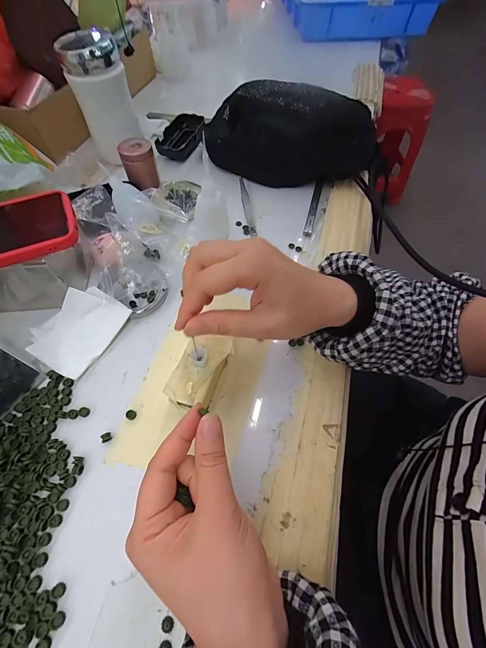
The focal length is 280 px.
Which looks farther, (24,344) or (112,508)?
(24,344)

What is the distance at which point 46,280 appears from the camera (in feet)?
0.915

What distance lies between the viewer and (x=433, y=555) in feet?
0.668

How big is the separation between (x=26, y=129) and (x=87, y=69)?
131 millimetres

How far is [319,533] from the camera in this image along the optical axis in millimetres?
217

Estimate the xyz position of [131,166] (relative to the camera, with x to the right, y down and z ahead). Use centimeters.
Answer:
(-15.2, -21.5, 37.9)

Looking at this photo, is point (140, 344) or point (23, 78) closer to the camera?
point (140, 344)

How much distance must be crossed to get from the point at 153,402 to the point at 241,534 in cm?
15.2

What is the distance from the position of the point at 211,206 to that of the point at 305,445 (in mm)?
274

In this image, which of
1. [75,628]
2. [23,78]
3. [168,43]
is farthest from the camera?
[168,43]

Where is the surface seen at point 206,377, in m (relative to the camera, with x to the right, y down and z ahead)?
(-0.032, 0.047, 0.245)

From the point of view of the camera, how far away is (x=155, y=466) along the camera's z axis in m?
0.169

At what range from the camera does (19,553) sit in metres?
0.204

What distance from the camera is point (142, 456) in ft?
0.806

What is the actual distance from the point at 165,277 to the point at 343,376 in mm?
231

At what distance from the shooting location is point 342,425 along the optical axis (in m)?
0.258

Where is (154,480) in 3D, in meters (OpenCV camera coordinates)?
(-0.053, 0.093, 0.166)

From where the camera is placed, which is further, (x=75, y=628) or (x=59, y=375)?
(x=59, y=375)

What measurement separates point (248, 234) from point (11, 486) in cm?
35.4

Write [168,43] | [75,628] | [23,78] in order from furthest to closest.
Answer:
[168,43]
[23,78]
[75,628]

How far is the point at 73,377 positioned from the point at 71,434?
0.174 ft

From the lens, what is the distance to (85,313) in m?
0.294

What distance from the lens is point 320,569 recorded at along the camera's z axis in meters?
0.205
